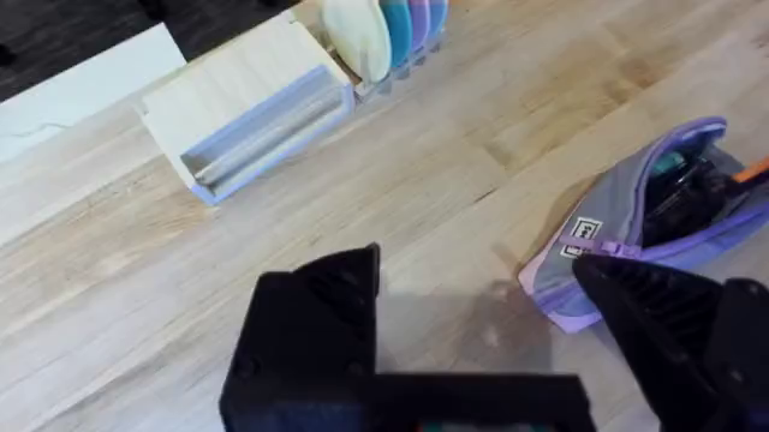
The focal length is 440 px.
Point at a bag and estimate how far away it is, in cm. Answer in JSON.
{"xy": [631, 228], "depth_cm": 33.7}
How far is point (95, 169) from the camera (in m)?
0.466
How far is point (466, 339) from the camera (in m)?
0.404
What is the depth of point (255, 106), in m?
0.423
